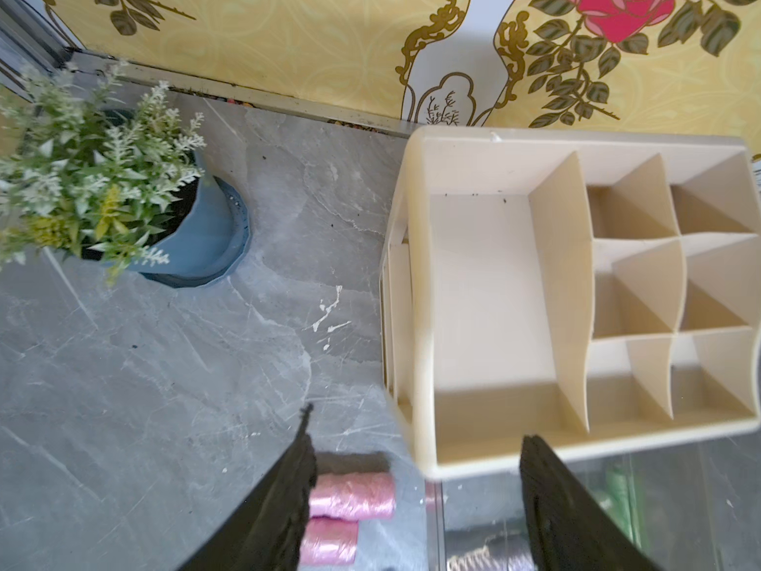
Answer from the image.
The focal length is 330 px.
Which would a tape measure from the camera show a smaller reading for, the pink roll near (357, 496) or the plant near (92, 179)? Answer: The plant
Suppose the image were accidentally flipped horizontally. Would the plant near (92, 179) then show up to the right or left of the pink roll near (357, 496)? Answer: Right
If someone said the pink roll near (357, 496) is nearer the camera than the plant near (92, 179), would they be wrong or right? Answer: Wrong
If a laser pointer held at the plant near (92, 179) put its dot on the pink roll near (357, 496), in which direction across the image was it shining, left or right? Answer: Right
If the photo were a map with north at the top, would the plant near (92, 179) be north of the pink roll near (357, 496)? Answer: Yes
